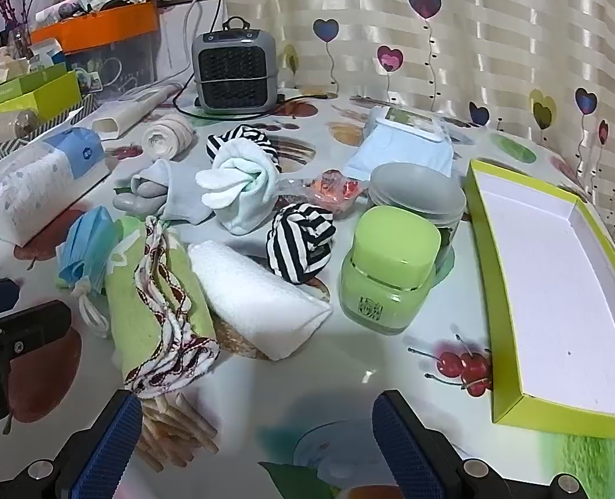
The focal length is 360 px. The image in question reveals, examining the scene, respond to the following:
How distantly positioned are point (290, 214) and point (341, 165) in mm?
162

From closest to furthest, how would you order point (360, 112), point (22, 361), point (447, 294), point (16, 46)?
point (22, 361) → point (447, 294) → point (360, 112) → point (16, 46)

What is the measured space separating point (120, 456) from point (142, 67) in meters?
0.865

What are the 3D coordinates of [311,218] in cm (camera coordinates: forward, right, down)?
(24.9, 0.3, -2.2)

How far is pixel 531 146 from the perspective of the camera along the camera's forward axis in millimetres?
532

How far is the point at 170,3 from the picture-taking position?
0.641 m

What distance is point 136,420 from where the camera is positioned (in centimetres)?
9.4

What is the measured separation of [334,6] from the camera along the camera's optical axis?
541 mm

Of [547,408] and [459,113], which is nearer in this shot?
[547,408]

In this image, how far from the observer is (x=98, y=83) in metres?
0.628

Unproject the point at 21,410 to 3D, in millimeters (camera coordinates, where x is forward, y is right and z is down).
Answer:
(147, -169, 92)

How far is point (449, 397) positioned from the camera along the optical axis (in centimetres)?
18.1

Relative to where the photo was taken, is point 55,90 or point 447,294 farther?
point 55,90

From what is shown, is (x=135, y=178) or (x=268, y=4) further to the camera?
(x=268, y=4)

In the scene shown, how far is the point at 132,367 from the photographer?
0.152 metres

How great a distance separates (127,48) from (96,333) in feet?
2.370

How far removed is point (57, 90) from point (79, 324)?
0.575 metres

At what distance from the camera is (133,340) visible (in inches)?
6.30

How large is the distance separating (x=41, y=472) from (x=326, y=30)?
695 mm

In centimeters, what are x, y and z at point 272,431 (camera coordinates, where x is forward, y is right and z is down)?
(16.1, -1.6, 9.0)

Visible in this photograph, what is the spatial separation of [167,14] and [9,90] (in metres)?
0.394

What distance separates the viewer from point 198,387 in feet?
0.580

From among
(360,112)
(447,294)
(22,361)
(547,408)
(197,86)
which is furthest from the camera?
(360,112)
